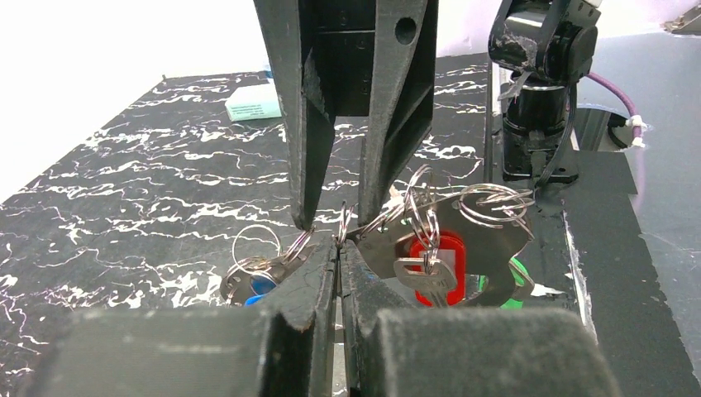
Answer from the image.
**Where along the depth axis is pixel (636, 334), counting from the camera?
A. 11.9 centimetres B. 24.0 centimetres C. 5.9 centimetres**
B.

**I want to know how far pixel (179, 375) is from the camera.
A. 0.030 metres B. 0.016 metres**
A.

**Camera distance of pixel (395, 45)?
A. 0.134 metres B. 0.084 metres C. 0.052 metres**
A.

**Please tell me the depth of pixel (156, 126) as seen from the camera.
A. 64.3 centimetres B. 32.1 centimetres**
A.

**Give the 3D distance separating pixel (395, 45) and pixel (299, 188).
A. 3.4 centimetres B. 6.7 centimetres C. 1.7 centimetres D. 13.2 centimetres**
B.

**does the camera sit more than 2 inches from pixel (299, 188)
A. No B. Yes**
B.

